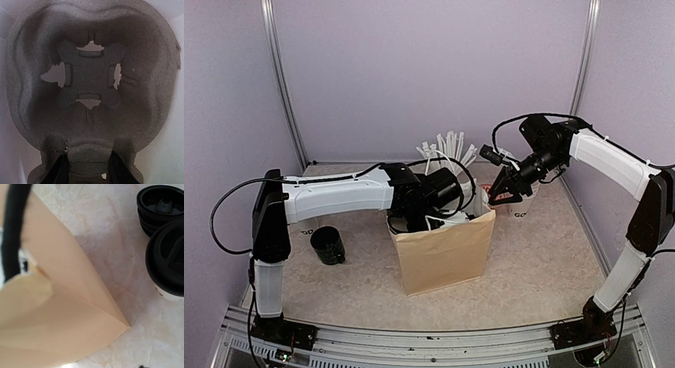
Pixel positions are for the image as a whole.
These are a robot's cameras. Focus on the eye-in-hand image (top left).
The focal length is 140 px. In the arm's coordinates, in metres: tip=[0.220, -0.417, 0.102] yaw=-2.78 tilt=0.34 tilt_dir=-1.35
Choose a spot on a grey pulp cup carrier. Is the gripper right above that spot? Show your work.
Grey pulp cup carrier: pixel (89, 76)
Going straight down, the gripper lands at: (88, 159)
Gap right in the picture ≈ 0.004 m
Gap up in the picture ≈ 0.062 m
Picture right, in the arm's axes = (cos(yaw), sin(yaw)) = (cos(-2.78), sin(-2.78)) = (-0.935, -0.354)
Picture up, in the arm's axes = (-sin(yaw), cos(yaw)) = (0.354, -0.935)
Move = gap right · picture right + gap up · picture up = 0.004 · (-0.935, -0.354) + 0.062 · (0.354, -0.935) = (0.018, -0.059) m
New position = tip + move = (0.220, -0.417) + (0.018, -0.059) = (0.238, -0.476) m
Length of the move = √(0.018² + (-0.059)²) = 0.062 m
Lined up (within 0.02 m)? 0.062 ≥ 0.02, so no
